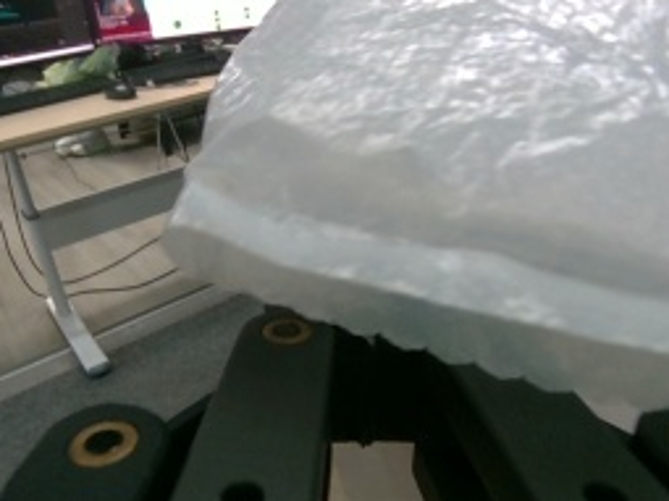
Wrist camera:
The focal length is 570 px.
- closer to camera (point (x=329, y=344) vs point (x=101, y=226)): point (x=329, y=344)
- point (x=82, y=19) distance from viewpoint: 161 centimeters
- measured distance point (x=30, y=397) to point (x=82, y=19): 107 centimeters
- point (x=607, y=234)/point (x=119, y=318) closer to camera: point (x=607, y=234)
